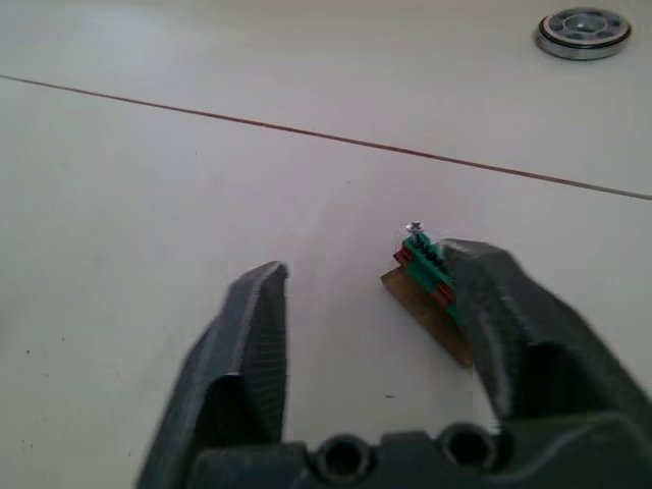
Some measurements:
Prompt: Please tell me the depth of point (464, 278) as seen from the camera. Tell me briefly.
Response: Roughly 0.087m from the viewpoint.

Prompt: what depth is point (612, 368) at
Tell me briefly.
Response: 0.062m, roughly.

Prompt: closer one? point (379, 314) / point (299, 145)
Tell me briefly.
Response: It's point (379, 314).

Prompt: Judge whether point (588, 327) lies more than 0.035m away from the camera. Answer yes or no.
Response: Yes

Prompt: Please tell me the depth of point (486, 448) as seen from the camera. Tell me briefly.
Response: About 0.061m from the camera.

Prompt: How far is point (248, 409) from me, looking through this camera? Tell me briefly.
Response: 0.066m.

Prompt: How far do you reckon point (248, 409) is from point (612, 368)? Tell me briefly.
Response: About 0.059m apart.

